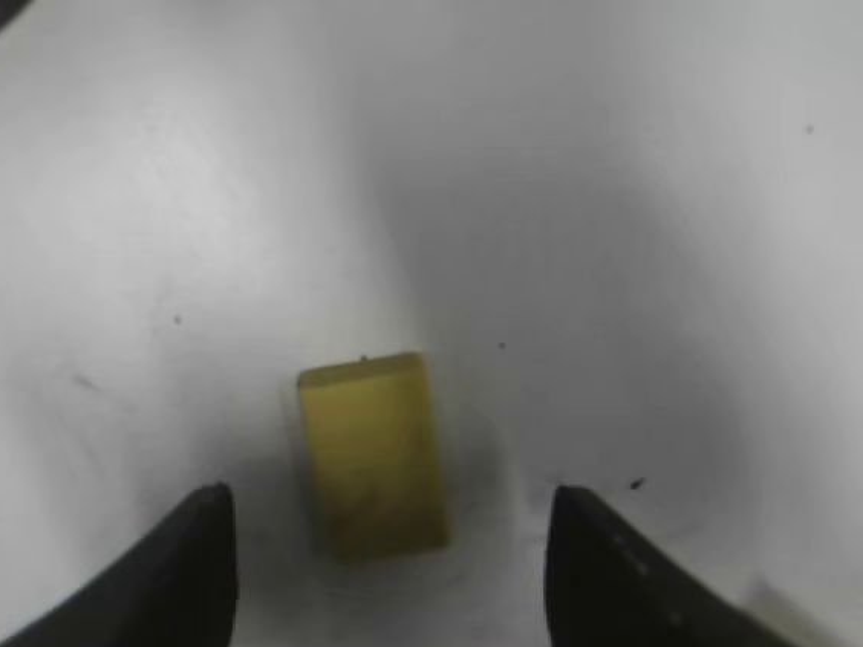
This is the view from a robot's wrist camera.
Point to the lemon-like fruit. I don't see a lemon-like fruit.
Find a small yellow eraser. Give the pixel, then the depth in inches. (371, 453), 5.2 inches
